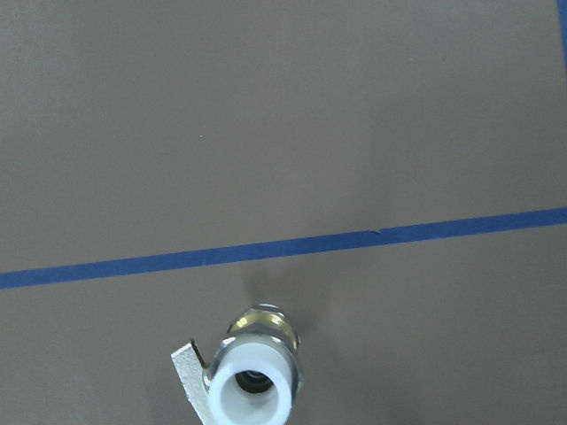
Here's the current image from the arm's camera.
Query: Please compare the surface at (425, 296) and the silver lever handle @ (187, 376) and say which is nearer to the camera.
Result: silver lever handle @ (187, 376)
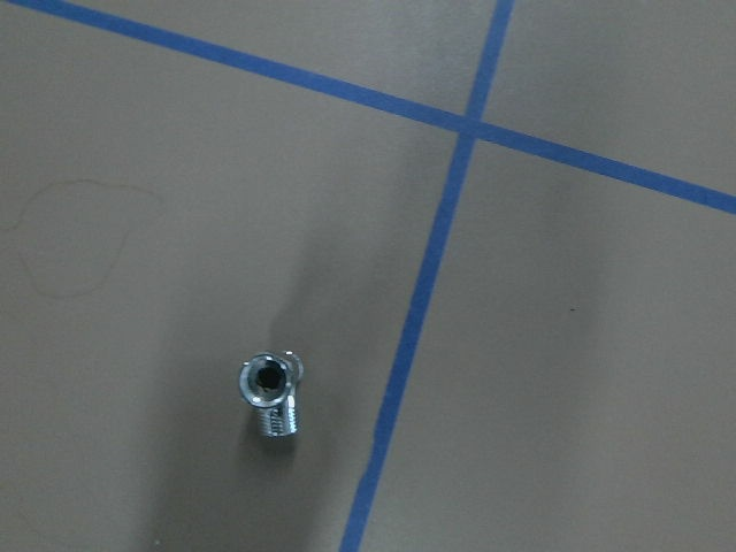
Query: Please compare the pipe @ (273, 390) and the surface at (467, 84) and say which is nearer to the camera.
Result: pipe @ (273, 390)
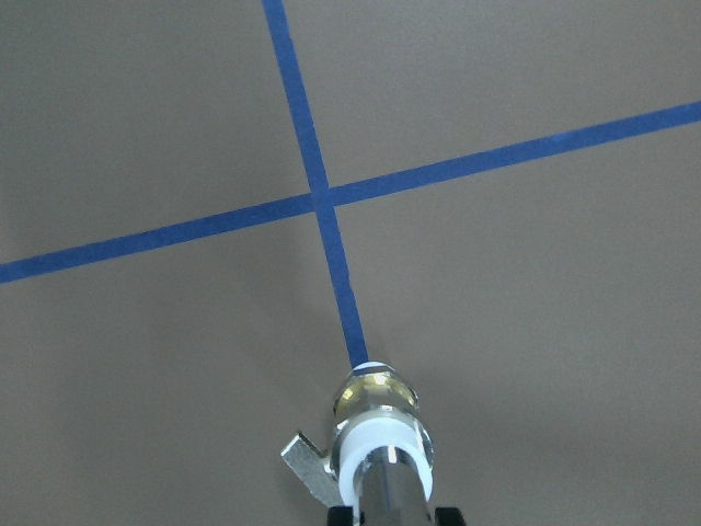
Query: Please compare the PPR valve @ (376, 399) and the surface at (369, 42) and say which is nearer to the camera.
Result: PPR valve @ (376, 399)
